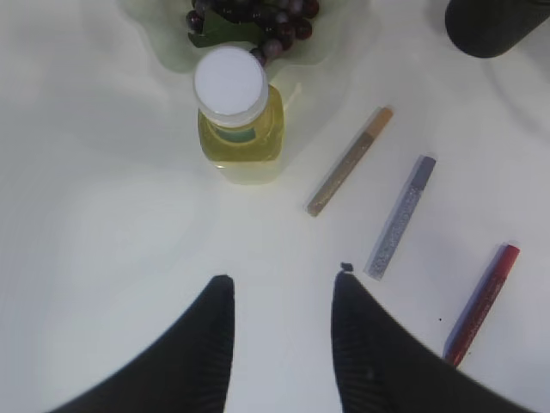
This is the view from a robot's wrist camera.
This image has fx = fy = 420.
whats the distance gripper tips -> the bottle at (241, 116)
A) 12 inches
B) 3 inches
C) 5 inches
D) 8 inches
C
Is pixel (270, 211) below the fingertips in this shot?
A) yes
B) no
B
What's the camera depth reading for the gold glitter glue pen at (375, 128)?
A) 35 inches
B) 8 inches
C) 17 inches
C
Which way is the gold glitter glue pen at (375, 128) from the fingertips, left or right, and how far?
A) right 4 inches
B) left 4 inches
A
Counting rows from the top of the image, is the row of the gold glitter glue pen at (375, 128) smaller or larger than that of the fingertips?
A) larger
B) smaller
B
